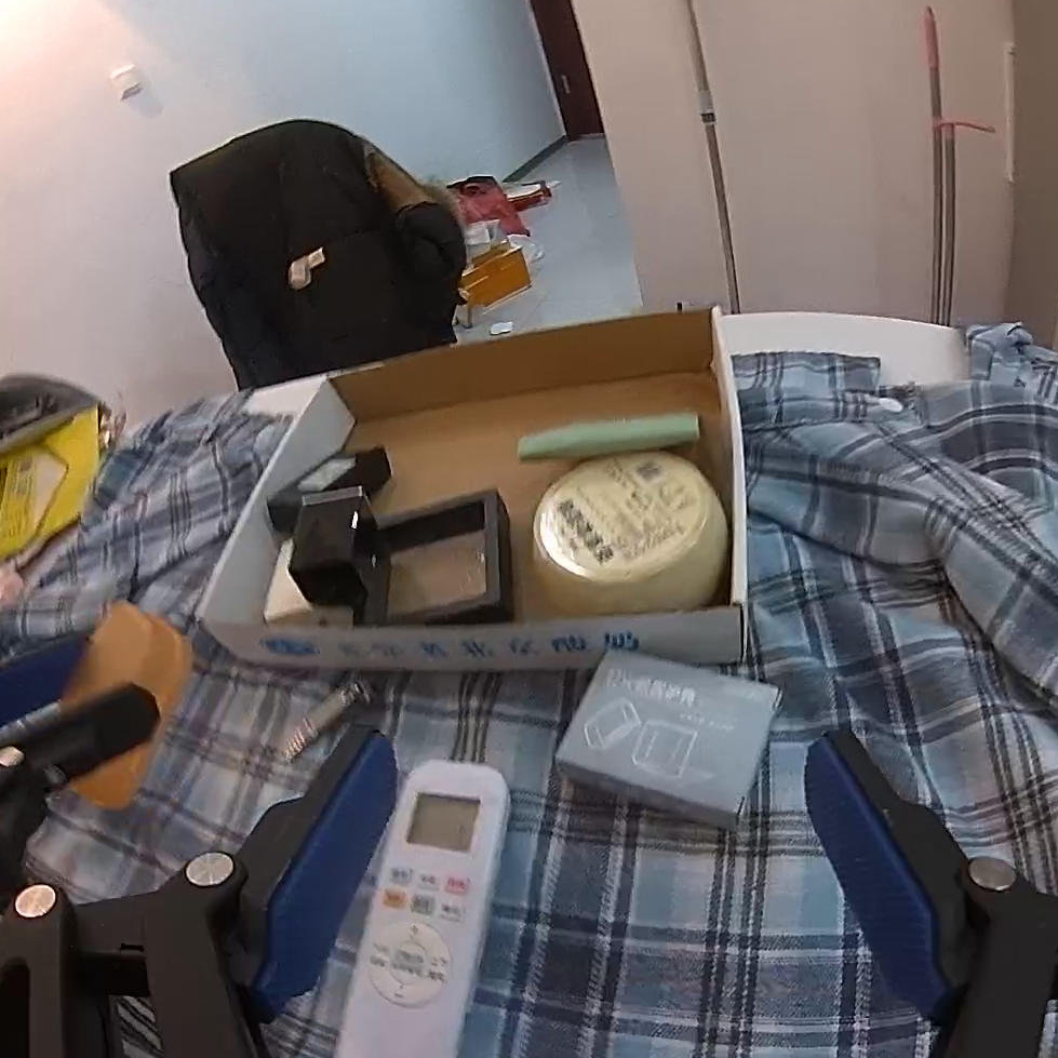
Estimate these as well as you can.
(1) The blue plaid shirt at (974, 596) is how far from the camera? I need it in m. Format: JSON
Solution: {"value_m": 0.212}
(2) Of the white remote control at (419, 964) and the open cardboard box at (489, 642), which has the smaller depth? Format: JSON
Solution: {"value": "white remote control"}
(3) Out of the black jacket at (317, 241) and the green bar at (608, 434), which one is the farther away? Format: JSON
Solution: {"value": "black jacket"}
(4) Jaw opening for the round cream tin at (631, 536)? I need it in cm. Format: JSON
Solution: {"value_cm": 6.9}
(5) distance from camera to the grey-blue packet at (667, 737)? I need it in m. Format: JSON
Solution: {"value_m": 0.207}
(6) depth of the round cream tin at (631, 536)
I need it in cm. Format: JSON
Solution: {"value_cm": 22.8}
